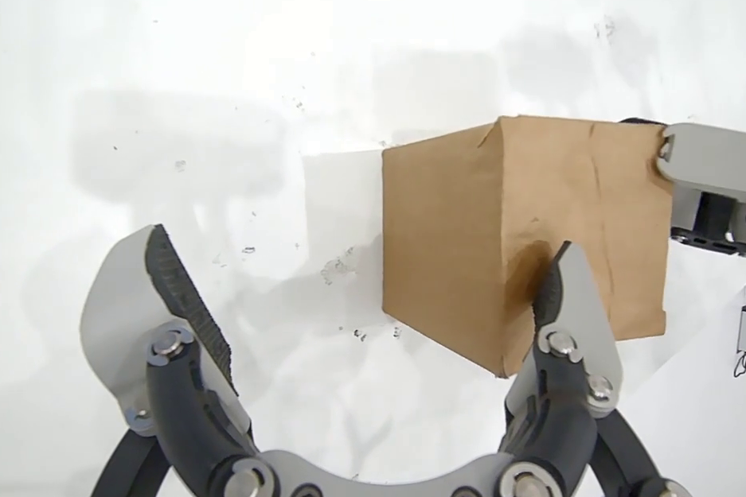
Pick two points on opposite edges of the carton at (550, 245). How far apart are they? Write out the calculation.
Real span ≈ 11.4 cm
Opposite edges: (382, 247), (667, 245)
Apparent span = √((667 − 382)² + (247 − 245)²) = 285 px
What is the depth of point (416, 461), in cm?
20.1
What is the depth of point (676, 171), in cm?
13.3
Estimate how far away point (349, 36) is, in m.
0.169
